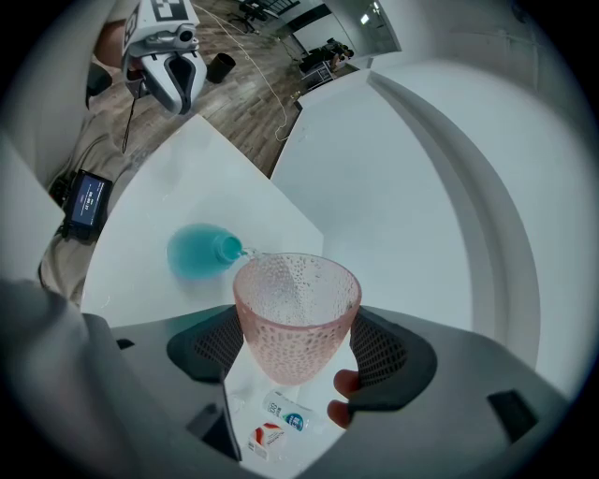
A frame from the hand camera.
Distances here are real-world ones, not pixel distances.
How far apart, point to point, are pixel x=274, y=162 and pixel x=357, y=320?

1733 mm

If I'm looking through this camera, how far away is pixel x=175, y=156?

185 mm

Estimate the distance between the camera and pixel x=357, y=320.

75 mm

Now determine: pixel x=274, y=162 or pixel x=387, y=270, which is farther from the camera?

pixel x=274, y=162

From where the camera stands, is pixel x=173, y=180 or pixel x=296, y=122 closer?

pixel x=173, y=180

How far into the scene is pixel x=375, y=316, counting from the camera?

65 mm

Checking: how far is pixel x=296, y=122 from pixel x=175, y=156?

2520 mm

